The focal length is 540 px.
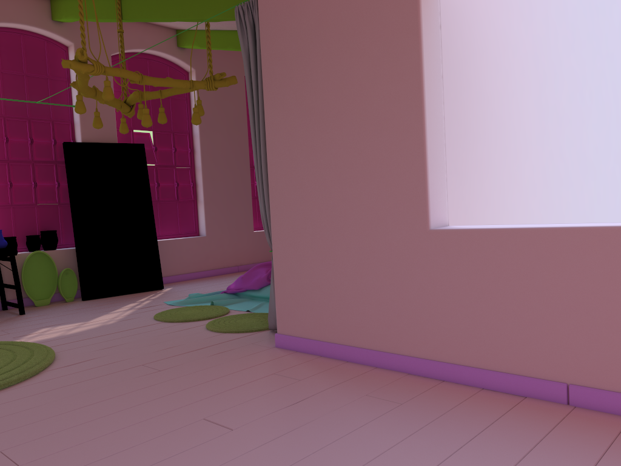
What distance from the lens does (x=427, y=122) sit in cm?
327

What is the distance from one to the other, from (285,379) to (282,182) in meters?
1.49

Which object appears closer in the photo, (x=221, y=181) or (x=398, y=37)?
(x=398, y=37)

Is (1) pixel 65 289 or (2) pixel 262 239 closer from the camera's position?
(1) pixel 65 289

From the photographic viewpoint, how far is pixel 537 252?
286 cm

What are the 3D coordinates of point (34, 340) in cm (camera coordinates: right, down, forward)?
(-257, 94, 501)

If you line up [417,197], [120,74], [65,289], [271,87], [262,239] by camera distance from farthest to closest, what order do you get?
1. [262,239]
2. [65,289]
3. [120,74]
4. [271,87]
5. [417,197]

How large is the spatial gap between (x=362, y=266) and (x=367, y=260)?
57 millimetres

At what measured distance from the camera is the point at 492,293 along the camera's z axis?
3.05 m

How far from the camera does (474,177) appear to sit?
3896 millimetres

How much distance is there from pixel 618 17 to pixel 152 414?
23.8 ft

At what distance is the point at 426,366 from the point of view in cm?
336

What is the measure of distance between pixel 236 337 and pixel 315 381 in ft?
4.83

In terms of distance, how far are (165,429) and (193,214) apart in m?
6.83

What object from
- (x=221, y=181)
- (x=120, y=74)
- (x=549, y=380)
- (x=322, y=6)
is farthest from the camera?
(x=221, y=181)

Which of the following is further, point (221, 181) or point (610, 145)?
point (221, 181)

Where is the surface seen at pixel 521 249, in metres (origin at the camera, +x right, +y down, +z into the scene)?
(1.14, 0.06, 2.91)

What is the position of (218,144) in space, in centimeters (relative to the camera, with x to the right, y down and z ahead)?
(-162, -166, 945)

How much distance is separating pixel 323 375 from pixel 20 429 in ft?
5.76

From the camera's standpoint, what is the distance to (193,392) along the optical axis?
130 inches

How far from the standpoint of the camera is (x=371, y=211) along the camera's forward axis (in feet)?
11.7

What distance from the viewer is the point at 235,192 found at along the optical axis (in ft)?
31.9

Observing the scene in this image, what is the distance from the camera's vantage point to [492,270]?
3.03 m
